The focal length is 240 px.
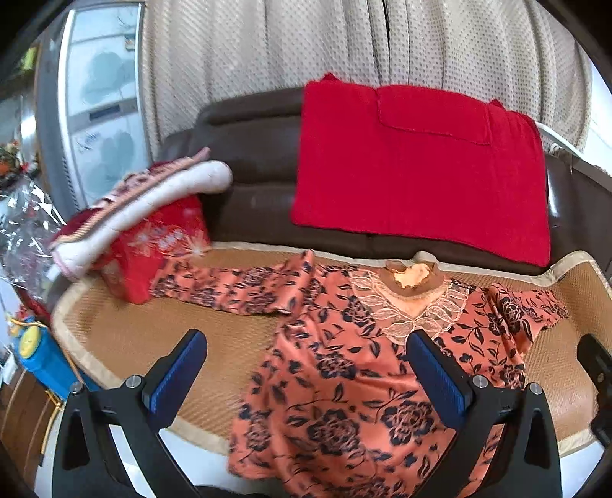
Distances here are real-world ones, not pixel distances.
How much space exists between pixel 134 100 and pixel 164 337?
125.8 cm

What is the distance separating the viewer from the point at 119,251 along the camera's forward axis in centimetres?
39.2

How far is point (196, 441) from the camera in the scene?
0.856 ft

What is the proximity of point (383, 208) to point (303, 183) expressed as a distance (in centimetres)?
24.8

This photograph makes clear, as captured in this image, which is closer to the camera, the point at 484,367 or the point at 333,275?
the point at 484,367

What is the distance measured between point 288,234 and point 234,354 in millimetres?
453

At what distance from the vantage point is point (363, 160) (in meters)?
0.610

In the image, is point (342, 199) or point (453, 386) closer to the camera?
point (453, 386)

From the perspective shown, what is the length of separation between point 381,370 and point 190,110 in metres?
1.279

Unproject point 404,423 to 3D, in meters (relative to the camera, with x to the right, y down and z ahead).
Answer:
(0.127, 0.205, 0.237)

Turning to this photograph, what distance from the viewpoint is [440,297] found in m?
0.392

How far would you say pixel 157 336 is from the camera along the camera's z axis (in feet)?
1.224

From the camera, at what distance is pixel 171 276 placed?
1.581 ft

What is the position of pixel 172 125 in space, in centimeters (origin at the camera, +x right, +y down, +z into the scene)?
(-71.1, -73.5, 95.6)

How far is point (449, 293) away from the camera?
40.0 cm

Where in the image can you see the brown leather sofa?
(252, 160)

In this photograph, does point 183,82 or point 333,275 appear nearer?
point 333,275

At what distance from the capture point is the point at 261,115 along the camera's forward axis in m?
0.649
